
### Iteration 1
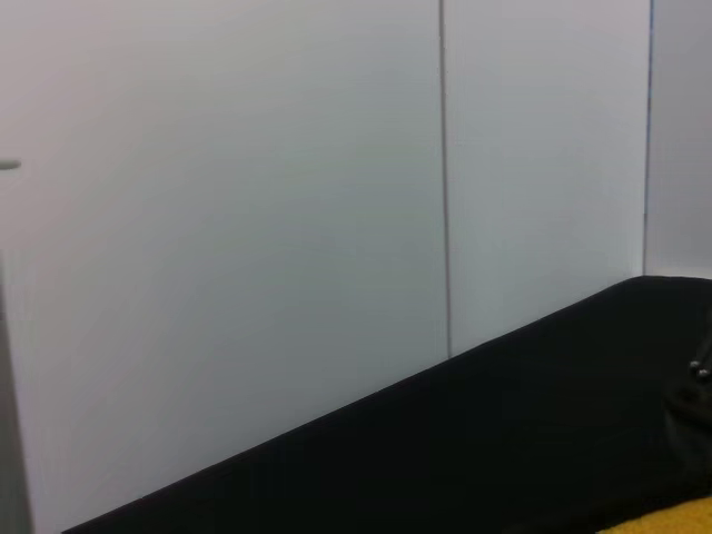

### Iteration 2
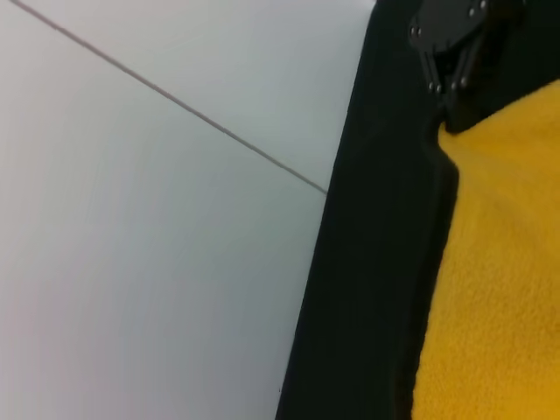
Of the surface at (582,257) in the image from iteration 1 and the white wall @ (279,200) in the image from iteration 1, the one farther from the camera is the surface at (582,257) in the image from iteration 1.
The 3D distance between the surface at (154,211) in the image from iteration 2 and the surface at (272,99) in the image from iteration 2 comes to 0.191 meters.
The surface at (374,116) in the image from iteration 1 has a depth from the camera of 0.509 meters.
